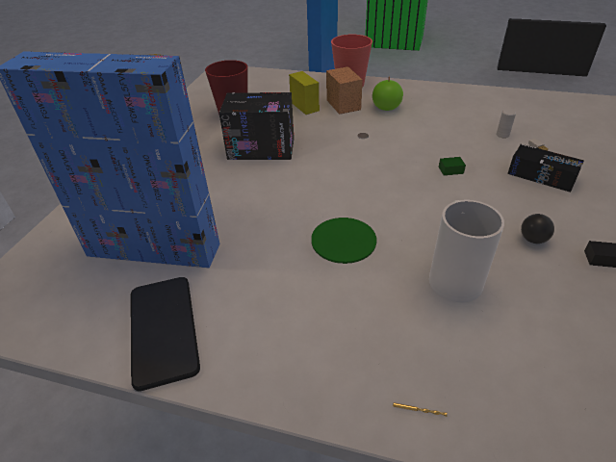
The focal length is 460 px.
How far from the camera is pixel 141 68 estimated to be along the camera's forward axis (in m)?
0.47

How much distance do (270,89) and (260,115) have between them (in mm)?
316

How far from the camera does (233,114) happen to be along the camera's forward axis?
792mm

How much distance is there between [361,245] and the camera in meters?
0.66

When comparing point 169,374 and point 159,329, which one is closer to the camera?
point 169,374

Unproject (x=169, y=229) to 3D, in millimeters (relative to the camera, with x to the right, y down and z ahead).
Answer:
(-182, -2, 606)

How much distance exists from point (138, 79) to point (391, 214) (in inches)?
16.38

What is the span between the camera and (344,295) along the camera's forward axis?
59.9cm

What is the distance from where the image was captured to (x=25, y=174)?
215.8 centimetres

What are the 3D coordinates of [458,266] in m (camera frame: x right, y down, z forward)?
(0.179, 0.042, 0.547)

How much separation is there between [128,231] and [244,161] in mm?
292

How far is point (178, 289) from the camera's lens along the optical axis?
1.989 feet

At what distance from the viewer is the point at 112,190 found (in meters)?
0.57

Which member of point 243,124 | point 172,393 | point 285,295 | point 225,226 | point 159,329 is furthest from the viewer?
point 243,124

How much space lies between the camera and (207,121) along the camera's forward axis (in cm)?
97.0

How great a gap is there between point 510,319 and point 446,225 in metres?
0.15

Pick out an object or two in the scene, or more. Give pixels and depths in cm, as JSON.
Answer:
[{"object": "cup", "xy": [352, 55], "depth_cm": 99.7}, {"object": "ball", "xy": [537, 228], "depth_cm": 63.4}, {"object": "box", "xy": [257, 125], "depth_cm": 80.4}, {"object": "coaster", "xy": [344, 240], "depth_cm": 67.4}]

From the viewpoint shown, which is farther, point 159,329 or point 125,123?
point 159,329
